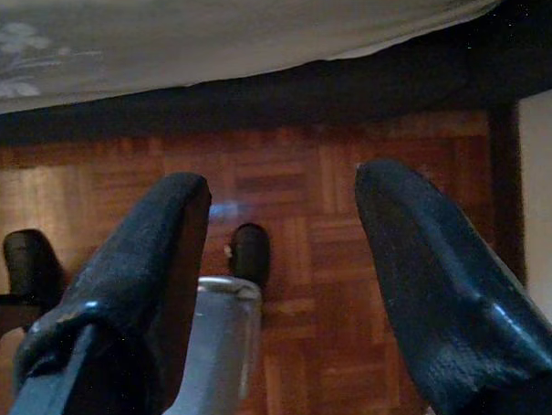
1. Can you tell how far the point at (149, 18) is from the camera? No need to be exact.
~257 mm
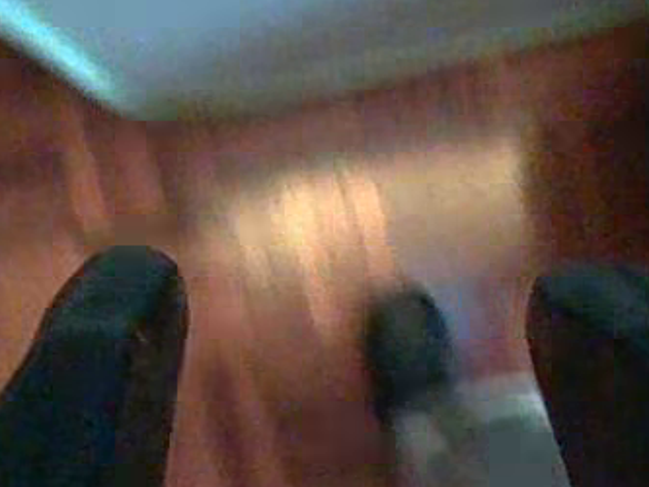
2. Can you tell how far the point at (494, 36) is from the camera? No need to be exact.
~631 mm
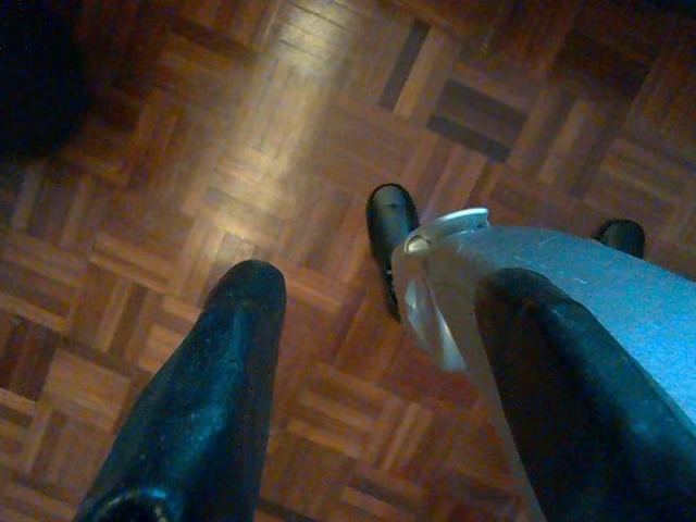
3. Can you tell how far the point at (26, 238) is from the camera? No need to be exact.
~665 mm
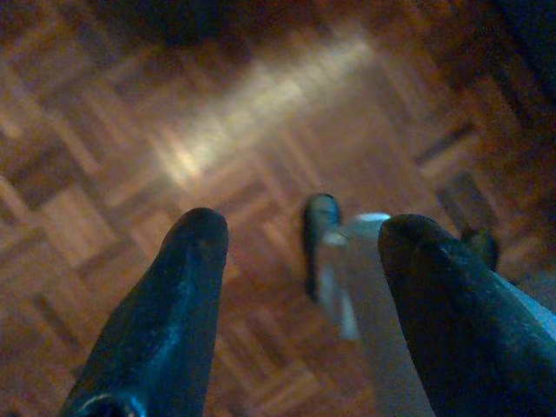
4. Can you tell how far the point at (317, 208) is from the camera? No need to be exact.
~612 mm
